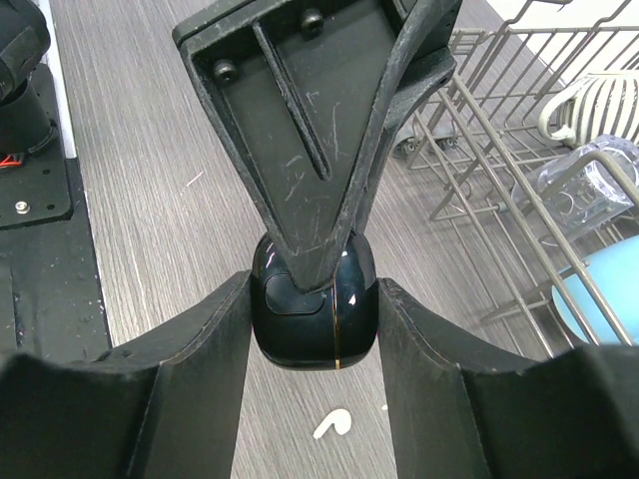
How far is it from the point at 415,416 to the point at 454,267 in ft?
1.120

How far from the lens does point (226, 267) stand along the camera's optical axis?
355mm

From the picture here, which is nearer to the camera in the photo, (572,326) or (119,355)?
(119,355)

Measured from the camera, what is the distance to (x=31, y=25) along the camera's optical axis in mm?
290

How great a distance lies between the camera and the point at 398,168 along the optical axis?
18.10 inches

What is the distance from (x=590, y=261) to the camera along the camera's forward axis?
1.108ft

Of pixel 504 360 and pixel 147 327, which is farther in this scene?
pixel 147 327

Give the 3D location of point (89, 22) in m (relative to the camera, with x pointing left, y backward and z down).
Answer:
(0.283, -0.472, -0.264)

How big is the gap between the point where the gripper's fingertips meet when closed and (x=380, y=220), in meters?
0.278

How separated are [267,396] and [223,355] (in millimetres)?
229

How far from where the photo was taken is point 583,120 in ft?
1.356

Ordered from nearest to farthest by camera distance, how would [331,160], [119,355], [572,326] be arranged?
[119,355] → [331,160] → [572,326]

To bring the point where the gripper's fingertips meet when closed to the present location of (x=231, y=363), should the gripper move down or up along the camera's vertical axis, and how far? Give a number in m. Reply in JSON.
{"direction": "down", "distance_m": 0.017}

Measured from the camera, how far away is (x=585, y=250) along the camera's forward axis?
437 mm

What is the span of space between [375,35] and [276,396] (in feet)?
0.899

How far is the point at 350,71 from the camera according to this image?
0.385 ft

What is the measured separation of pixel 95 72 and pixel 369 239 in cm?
35.9

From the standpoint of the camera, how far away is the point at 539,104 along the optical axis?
58.2 cm

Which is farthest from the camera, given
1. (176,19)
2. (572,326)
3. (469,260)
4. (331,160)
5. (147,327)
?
(176,19)

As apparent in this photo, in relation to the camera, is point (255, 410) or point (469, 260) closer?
point (255, 410)

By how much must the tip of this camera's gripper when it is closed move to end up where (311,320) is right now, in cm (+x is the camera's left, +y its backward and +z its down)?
(0.1, 2.1, 0.9)

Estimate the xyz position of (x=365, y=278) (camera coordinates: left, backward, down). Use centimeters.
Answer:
(-1.6, -13.6, 1.4)

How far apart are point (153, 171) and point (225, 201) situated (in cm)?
7.8

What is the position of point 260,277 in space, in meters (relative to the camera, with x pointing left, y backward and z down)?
(0.021, -0.136, 0.013)

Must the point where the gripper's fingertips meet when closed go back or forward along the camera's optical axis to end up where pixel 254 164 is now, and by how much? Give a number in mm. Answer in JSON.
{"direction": "back", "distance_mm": 27}

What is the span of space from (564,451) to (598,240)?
0.501m

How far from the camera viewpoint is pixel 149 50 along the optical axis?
470mm
